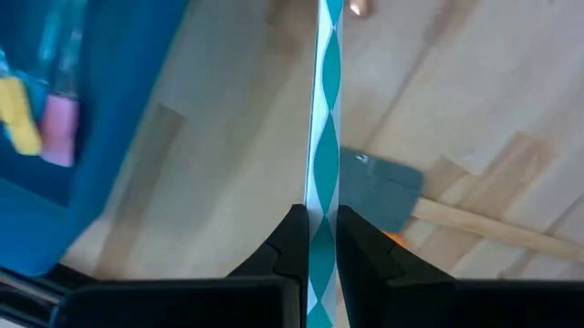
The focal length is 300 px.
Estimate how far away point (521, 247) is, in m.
0.272
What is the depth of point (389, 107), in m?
0.235
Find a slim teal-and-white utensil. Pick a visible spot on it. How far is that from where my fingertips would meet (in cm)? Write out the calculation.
Where the fingertips would meet: at (322, 218), depth ~ 11.0 cm
Slim teal-and-white utensil: at (326, 108), depth ~ 9.4 cm
Forward = object depth - fingertip depth = 9.4 - 11.0 = -1.6 cm
Right of the fingertips ~ 0.0 cm
Down from the fingertips ~ -3.7 cm
Total distance = sqrt(forward**2 + right**2 + down**2) = sqrt((-1.6)**2 + 0.0**2 + (-3.7)**2) = 4.0 cm
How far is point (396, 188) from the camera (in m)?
0.251
